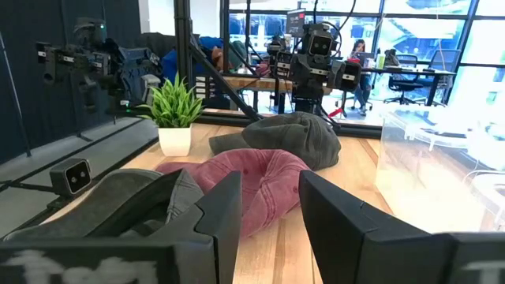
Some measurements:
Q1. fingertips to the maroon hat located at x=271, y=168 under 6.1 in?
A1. nope

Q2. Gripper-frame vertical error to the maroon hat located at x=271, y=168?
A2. down by 5.2 in

